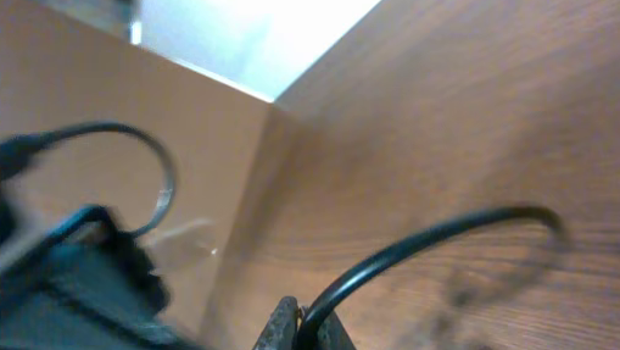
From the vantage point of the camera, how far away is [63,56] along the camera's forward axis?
2.902ft

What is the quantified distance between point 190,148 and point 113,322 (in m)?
0.853

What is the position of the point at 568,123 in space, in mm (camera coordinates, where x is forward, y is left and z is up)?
(247, -162, 32)

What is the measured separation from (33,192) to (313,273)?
682 millimetres

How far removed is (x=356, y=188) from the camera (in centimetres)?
46.9

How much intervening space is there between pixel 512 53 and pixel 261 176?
0.652m

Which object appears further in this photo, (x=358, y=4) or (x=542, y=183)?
(x=358, y=4)

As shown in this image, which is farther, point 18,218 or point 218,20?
point 218,20

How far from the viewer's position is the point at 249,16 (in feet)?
2.468

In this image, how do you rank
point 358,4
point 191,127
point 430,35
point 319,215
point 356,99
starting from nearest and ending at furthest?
point 430,35, point 319,215, point 356,99, point 358,4, point 191,127

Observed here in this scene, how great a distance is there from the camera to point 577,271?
0.688 feet

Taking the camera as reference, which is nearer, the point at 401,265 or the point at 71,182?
the point at 401,265

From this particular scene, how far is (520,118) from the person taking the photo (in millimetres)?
283

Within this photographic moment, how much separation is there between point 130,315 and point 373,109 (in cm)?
40.9

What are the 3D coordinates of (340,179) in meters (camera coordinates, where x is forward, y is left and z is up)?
(0.517, -0.040, -0.006)

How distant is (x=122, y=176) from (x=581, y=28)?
88.6 centimetres

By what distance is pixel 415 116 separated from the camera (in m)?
0.408

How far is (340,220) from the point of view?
0.476 meters

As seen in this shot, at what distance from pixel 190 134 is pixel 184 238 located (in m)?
0.251

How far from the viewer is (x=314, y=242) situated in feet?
1.696

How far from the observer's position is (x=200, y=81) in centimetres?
100.1

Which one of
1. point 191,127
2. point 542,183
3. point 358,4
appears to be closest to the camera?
point 542,183

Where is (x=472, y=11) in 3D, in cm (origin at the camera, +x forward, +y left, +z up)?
(38.6, -15.9, 16.0)
